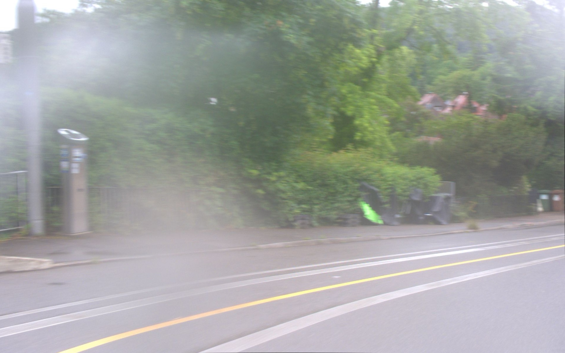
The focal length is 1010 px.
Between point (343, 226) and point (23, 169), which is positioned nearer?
point (23, 169)

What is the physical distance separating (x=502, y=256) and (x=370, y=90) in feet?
51.5

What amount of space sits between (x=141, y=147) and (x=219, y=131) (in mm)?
2788

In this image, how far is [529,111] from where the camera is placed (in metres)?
48.4

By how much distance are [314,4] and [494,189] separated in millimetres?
19013

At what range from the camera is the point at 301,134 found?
24.0 m

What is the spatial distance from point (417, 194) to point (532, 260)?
13.0 metres

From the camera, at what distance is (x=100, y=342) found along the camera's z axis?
819cm

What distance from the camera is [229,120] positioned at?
72.8ft

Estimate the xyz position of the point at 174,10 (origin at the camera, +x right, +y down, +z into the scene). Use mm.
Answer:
(-2282, -3486, 21725)

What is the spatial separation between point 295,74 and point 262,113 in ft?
4.28

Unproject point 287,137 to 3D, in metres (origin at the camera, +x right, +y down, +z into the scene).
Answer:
(0.18, -0.83, 23.90)

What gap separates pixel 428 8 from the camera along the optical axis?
1370 inches

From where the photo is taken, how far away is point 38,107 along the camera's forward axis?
1647 cm

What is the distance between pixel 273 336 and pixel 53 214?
9.02 metres

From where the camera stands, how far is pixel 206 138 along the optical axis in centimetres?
2104

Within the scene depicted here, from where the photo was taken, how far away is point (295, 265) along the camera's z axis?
15.1 metres

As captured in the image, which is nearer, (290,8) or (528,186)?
(290,8)

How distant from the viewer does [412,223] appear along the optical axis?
28.8m

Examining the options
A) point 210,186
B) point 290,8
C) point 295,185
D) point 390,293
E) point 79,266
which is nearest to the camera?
point 390,293

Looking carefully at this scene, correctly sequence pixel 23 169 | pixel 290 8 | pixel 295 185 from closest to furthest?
pixel 23 169 < pixel 295 185 < pixel 290 8

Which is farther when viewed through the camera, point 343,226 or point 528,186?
point 528,186

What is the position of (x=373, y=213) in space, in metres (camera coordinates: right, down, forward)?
(2.55, 1.11, 27.66)
